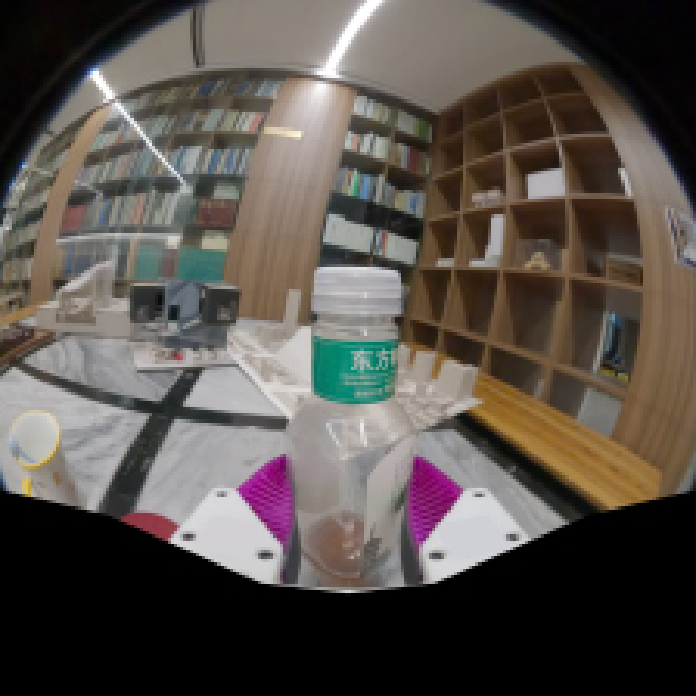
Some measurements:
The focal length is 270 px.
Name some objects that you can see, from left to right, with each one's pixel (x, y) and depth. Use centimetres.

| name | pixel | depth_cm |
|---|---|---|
| book | [147, 262] | 177.2 |
| book | [206, 265] | 194.9 |
| book | [212, 212] | 185.9 |
| book | [222, 191] | 203.7 |
| white architectural model | [281, 371] | 67.9 |
| wooden bookshelf | [386, 138] | 209.8 |

